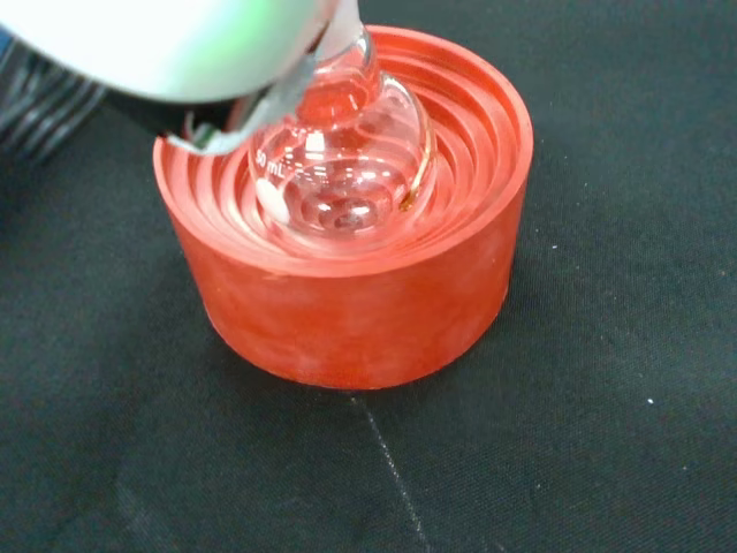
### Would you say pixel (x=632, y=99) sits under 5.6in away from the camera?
nope

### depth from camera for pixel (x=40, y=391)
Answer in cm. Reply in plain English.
Seen from the camera, pixel (x=40, y=391) lies at a depth of 18.9cm.

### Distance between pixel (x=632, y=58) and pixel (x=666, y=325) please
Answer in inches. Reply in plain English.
Going straight from pixel (x=632, y=58) to pixel (x=666, y=325) covers 4.9in.

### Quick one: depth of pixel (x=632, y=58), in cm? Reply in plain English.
The estimated depth of pixel (x=632, y=58) from the camera is 27.1cm.

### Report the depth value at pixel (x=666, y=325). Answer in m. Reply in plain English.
Pixel (x=666, y=325) is at a depth of 0.195m.

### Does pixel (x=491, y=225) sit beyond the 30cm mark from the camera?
nope

